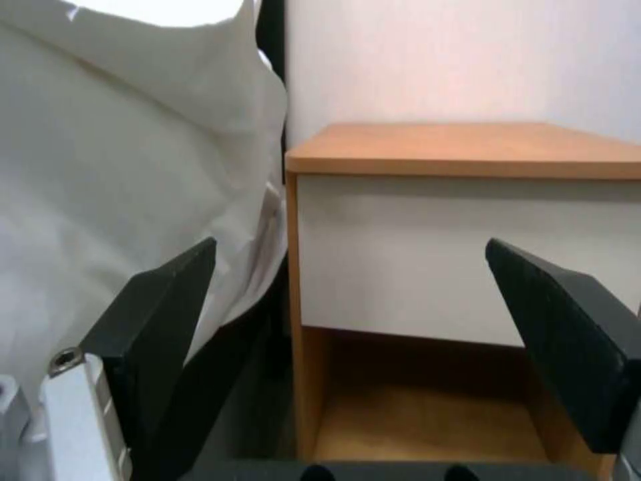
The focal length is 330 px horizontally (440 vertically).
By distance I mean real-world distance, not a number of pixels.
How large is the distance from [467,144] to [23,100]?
39.2 cm

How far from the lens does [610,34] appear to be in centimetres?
54.5

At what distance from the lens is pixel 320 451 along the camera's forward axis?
0.537 meters

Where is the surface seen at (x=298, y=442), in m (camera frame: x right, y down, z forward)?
(-0.033, 0.221, 0.474)

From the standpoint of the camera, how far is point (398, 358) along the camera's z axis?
70.1 cm

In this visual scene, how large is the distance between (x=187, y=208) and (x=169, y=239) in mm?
20

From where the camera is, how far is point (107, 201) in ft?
0.512

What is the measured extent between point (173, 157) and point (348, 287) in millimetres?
244

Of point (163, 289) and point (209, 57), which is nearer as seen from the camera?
point (163, 289)

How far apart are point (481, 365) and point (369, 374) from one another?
232mm

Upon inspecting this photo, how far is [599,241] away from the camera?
322mm

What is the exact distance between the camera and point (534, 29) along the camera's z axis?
56.3cm

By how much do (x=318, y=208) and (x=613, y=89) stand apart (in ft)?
1.872

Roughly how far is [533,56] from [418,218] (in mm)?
417

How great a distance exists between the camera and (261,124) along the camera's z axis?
21.8 centimetres

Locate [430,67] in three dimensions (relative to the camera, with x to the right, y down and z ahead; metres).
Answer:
(0.204, -0.242, 0.610)

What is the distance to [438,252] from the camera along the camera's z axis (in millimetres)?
358

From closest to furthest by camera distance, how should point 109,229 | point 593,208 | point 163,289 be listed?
1. point 163,289
2. point 109,229
3. point 593,208

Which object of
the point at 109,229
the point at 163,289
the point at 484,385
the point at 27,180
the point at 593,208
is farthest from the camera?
the point at 484,385

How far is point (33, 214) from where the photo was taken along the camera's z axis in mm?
123

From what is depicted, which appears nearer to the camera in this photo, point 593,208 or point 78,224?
point 78,224

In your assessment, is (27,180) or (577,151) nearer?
(27,180)

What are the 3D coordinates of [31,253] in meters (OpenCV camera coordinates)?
(-0.108, 0.004, 0.121)
